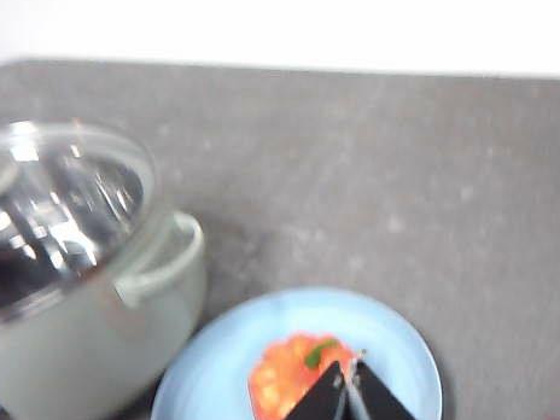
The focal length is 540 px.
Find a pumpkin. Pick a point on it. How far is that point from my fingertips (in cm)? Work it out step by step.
Where the fingertips would meet: at (347, 375), depth ≈ 13.4 cm
Pumpkin: at (283, 380), depth ≈ 34.7 cm
Ahead = object depth - fingertip depth = 34.7 - 13.4 = 21.3 cm
Right of the fingertips ≈ -4.1 cm
Down from the fingertips ≈ 4.5 cm
Straight-line distance = sqrt(ahead^2 + right^2 + down^2) = sqrt(21.3^2 + (-4.1)^2 + 4.5^2) = 22.2 cm
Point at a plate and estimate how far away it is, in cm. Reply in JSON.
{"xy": [205, 415], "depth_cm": 39.4}
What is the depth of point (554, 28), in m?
0.678
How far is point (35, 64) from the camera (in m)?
0.910
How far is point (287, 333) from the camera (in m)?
0.442
